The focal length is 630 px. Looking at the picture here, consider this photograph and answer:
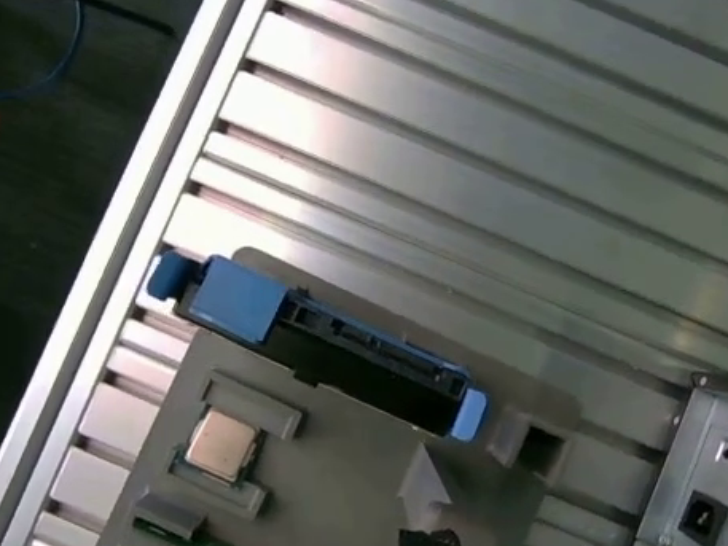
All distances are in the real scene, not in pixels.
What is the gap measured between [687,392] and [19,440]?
1.264ft

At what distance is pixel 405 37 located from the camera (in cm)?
37.8

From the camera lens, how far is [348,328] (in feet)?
0.690

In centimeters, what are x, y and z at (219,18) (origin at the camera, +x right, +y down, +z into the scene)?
(-8.5, -15.0, 37.9)

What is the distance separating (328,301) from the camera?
360 mm

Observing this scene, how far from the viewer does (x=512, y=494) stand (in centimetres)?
34.7

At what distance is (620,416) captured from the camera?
35.5 cm

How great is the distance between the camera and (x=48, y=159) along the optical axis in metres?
1.227

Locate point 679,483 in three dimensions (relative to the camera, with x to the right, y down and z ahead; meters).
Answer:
(0.176, 0.117, 0.338)

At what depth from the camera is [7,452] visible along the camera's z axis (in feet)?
1.177

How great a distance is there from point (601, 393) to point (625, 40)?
0.693 ft

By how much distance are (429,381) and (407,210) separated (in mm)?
178

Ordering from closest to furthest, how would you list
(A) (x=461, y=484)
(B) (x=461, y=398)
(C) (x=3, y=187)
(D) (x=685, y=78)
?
1. (B) (x=461, y=398)
2. (A) (x=461, y=484)
3. (D) (x=685, y=78)
4. (C) (x=3, y=187)

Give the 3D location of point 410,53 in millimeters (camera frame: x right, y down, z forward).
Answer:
(28, -130, 377)

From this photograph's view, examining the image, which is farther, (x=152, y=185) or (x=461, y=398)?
(x=152, y=185)

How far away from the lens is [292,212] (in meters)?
0.370

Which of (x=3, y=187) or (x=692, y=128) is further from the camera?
(x=3, y=187)

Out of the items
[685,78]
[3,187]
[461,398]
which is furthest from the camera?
[3,187]

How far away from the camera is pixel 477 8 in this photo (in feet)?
1.241

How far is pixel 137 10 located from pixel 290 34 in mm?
1027

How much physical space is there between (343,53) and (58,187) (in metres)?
1.018

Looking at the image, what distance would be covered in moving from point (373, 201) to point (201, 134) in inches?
4.24

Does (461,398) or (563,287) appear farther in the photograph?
(563,287)
